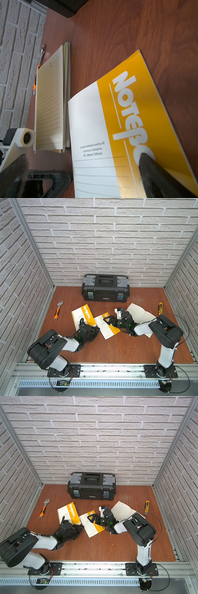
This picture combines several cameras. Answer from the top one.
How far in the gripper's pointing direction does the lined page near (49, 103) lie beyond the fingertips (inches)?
5.8 inches
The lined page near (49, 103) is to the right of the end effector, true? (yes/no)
no
